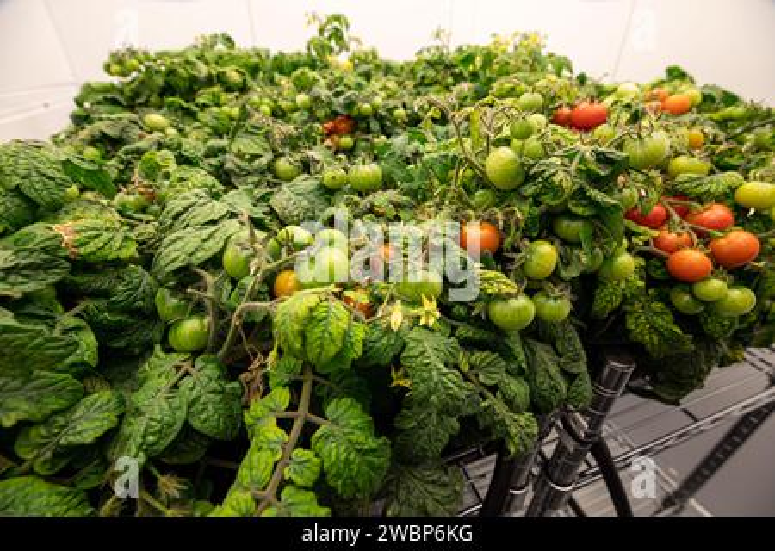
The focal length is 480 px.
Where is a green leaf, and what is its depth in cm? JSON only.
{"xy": [68, 431], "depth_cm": 20.1}
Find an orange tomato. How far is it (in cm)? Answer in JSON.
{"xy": [689, 266], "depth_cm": 28.2}
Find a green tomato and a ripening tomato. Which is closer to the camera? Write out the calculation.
Green tomato: at (324, 267), depth ≈ 21.5 cm
Ripening tomato: at (736, 248), depth ≈ 28.1 cm
Depths: 21.5 < 28.1
Closer to the camera: green tomato
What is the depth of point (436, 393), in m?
0.207
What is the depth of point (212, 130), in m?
0.396
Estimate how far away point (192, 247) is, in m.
0.231
